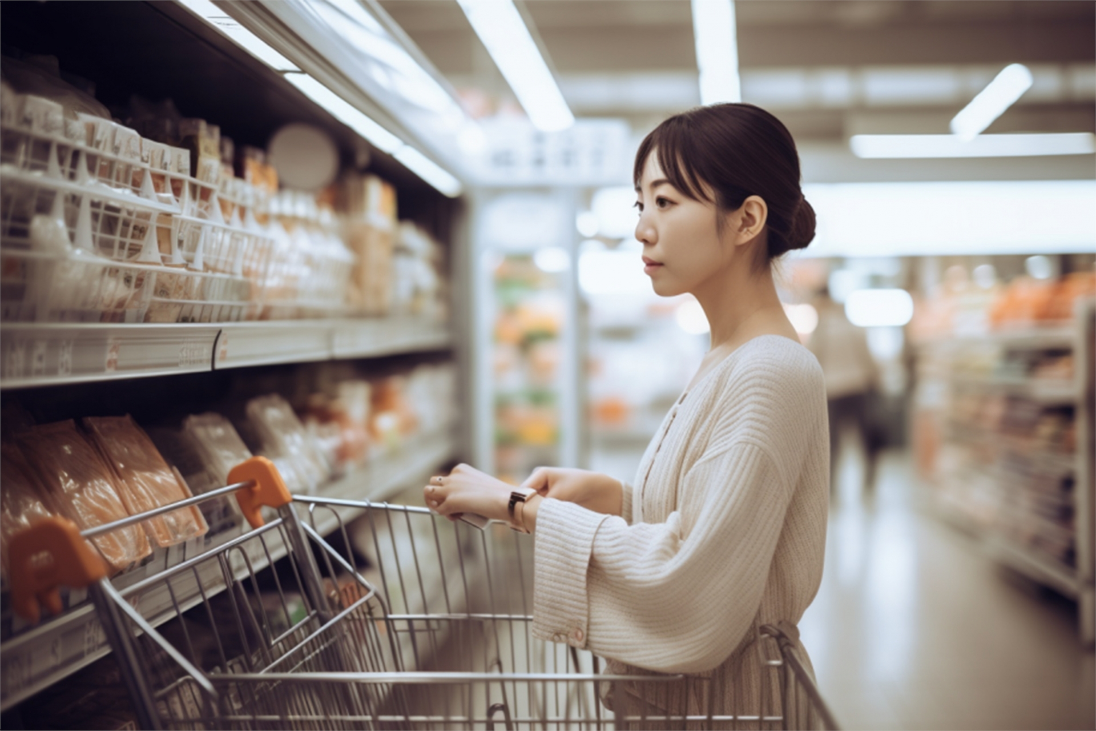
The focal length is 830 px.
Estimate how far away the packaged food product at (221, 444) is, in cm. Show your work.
Opposite edges: (184, 419), (226, 483)
Physical size: about 17.4 cm
Size in pixels = sqrt((226 - 184)^2 + (483 - 419)^2) = 77 px
Depth = focal length * physical size / size in pixels = 830 * 17.4 / 77 = 187.6 cm
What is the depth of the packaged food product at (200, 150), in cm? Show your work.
Opposite edges: (199, 119), (200, 180)
Physical size: about 12.3 cm
Size in pixels = sqrt((200 - 199)^2 + (180 - 119)^2) = 61 px
Depth = focal length * physical size / size in pixels = 830 * 12.3 / 61 = 167.4 cm
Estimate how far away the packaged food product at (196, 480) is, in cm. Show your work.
Opposite edges: (166, 426), (227, 530)
Physical size: about 26.1 cm
Size in pixels = sqrt((227 - 166)^2 + (530 - 426)^2) = 121 px
Depth = focal length * physical size / size in pixels = 830 * 26.1 / 121 = 179.0 cm
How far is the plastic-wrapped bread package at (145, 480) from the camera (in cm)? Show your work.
Opposite edges: (112, 416), (181, 541)
Physical size: about 26.8 cm
Size in pixels = sqrt((181 - 112)^2 + (541 - 416)^2) = 143 px
Depth = focal length * physical size / size in pixels = 830 * 26.8 / 143 = 155.6 cm
